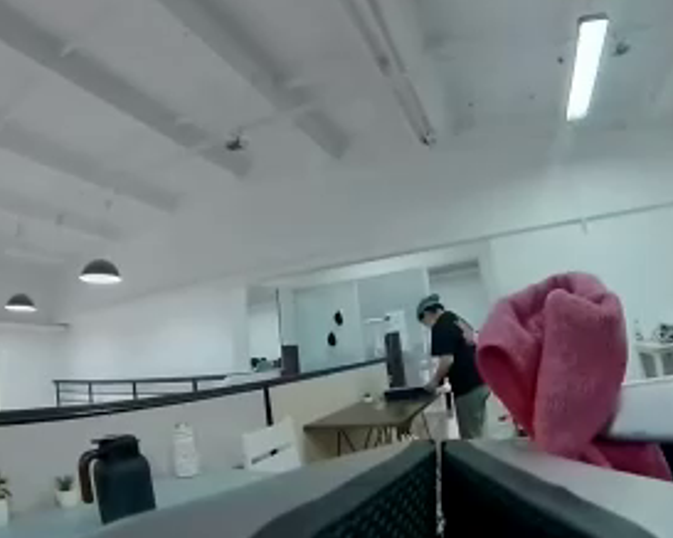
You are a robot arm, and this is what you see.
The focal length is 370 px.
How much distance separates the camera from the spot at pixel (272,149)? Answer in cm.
469.7 centimeters
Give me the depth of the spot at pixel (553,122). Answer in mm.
3523 millimeters
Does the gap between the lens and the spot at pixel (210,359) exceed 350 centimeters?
yes
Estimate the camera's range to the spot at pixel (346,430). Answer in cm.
204.3 centimeters
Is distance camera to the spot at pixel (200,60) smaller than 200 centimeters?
no
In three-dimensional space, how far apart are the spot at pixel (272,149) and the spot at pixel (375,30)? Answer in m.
2.497 meters
